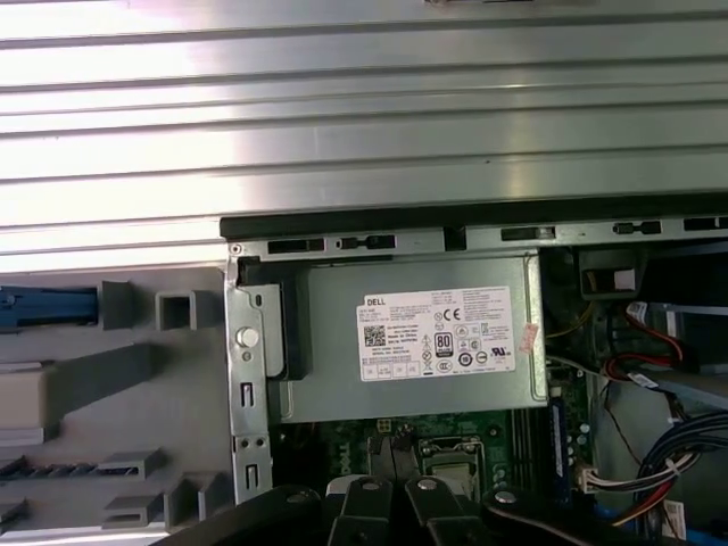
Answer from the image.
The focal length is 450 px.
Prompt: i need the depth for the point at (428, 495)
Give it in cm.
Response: 10.9

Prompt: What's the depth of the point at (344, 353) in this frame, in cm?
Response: 22.3

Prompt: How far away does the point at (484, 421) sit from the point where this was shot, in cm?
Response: 36.4

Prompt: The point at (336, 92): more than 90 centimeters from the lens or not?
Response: No.

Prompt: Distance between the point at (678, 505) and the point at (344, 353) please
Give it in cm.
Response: 30.1

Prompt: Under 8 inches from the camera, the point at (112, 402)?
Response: No.

